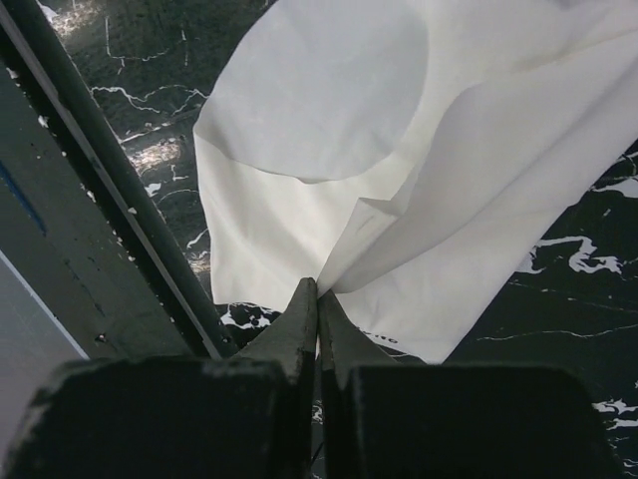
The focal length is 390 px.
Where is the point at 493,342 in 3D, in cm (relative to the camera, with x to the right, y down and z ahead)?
(10.2, 5.9, 23.1)

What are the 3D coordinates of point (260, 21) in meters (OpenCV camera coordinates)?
(-0.028, -0.099, 0.173)

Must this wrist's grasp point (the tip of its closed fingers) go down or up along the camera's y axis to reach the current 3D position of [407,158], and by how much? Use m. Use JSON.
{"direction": "up", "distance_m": 0.060}

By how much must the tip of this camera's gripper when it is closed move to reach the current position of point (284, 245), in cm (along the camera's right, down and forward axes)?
(-2.1, -1.8, 8.5)

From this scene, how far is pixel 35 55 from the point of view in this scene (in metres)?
0.220

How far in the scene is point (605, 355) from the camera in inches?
8.49

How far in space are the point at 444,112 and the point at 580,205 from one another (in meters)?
0.077

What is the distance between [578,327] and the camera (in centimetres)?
21.1

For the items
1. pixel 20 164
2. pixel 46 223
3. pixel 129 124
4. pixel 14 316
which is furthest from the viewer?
pixel 14 316

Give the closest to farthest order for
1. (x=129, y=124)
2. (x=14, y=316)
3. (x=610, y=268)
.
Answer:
(x=610, y=268) → (x=129, y=124) → (x=14, y=316)

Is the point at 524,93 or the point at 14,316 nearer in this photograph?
the point at 524,93

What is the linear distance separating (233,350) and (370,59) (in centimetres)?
25.1

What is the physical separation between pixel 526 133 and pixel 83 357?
15.48 inches

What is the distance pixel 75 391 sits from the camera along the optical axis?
0.032 m

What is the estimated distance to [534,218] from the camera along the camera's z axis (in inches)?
6.90

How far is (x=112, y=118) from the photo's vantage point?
0.724 feet

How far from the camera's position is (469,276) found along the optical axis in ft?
0.655

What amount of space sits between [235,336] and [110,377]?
268mm

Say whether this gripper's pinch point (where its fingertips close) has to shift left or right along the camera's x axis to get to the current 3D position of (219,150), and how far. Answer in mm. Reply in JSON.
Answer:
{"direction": "left", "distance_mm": 54}

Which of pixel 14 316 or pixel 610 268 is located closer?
pixel 610 268

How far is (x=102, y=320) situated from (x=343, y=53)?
0.921ft

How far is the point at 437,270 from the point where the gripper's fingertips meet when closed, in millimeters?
81

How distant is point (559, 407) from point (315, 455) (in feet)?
0.271

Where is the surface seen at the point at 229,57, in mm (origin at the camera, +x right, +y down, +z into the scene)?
(-45, -89, 186)

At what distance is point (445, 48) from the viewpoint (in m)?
0.159

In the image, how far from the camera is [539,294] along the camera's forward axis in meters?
0.207

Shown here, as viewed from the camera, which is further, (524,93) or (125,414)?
(524,93)
